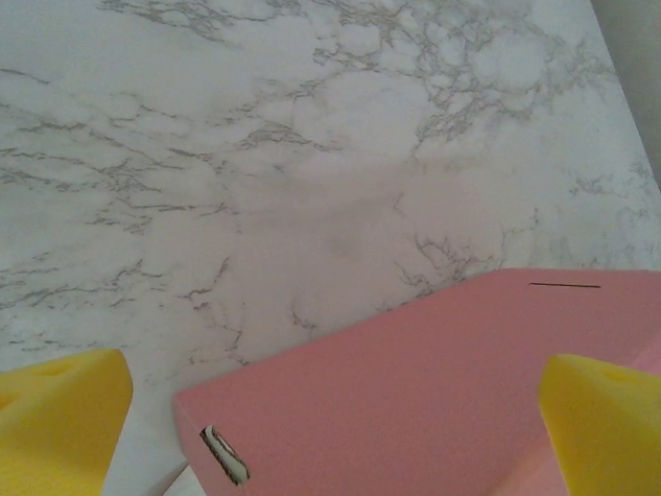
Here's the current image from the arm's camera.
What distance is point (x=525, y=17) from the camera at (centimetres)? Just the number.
40.6
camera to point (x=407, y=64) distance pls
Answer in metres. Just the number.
0.300
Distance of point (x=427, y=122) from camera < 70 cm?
yes
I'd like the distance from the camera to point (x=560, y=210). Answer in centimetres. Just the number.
36.9
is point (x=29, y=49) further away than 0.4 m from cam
no
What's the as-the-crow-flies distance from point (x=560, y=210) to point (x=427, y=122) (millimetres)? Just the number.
165
